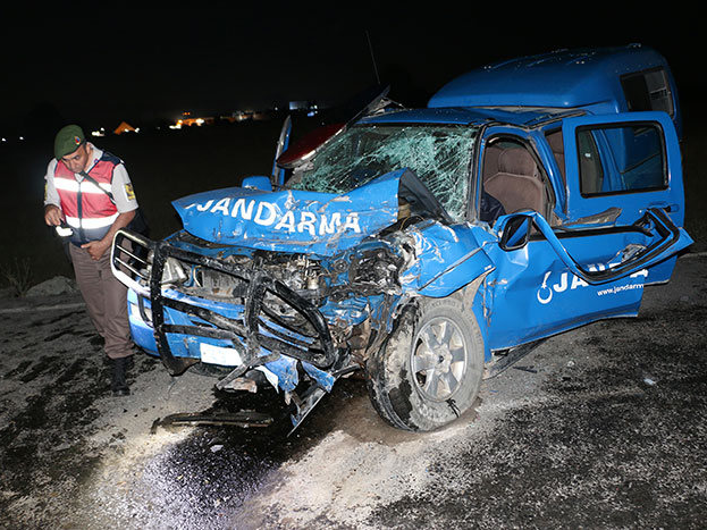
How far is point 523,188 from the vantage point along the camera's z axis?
491cm

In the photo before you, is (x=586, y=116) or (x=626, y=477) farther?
(x=586, y=116)

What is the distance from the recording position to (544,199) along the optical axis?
14.7 ft

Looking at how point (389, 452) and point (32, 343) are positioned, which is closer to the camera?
point (389, 452)

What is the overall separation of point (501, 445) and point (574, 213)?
171 centimetres

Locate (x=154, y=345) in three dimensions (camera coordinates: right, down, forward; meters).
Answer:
(-1.25, 0.51, 4.02)

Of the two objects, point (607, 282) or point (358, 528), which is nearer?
point (358, 528)

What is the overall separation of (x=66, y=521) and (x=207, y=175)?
17.3 meters

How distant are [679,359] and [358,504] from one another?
2832 millimetres

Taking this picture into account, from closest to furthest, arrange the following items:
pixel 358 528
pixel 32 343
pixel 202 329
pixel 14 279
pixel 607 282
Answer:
pixel 358 528 → pixel 202 329 → pixel 607 282 → pixel 32 343 → pixel 14 279

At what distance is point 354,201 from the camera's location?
373 cm

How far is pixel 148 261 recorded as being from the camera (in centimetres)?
403

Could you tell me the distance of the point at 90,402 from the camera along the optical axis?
4495mm

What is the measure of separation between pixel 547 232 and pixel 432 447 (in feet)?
4.65

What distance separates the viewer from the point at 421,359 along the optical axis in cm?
361

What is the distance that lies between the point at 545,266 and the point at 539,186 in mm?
990

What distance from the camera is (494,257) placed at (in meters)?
3.81

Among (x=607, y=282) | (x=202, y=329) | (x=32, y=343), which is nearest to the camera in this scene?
(x=202, y=329)

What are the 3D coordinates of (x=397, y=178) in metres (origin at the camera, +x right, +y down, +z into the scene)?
(0.25, -0.50, 3.64)

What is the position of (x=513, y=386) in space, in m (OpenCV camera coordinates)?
(1.09, 0.83, 4.31)

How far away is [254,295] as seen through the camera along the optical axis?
321 centimetres

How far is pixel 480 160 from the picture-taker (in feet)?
13.6

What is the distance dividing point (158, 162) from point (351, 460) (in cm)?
2431
